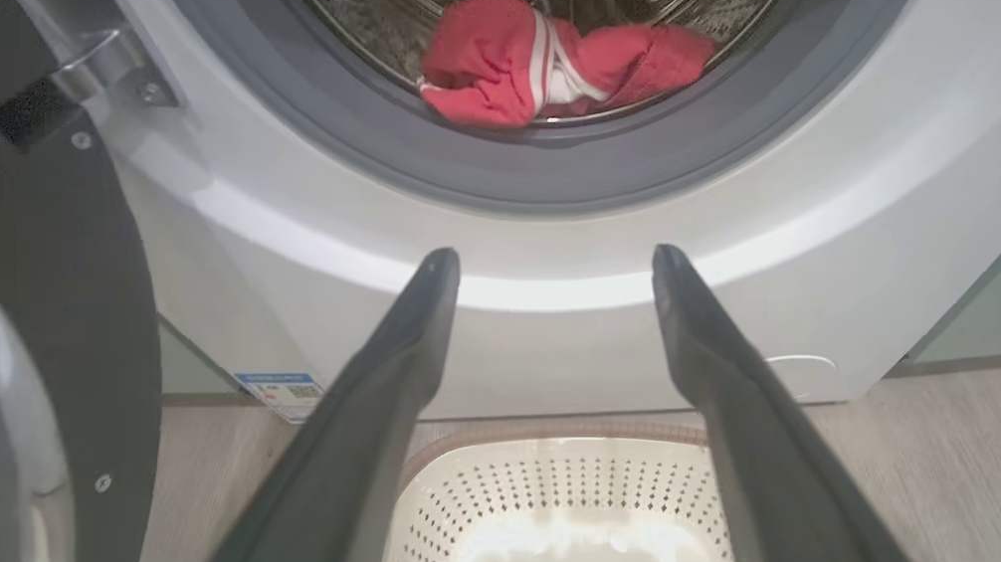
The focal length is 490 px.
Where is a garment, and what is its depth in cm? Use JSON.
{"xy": [511, 65], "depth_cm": 33.5}
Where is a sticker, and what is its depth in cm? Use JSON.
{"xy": [286, 391], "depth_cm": 47.3}
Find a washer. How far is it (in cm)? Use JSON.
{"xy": [856, 159], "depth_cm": 29.4}
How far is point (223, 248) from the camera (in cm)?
31.0
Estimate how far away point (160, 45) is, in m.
0.23
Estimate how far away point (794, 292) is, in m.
0.36
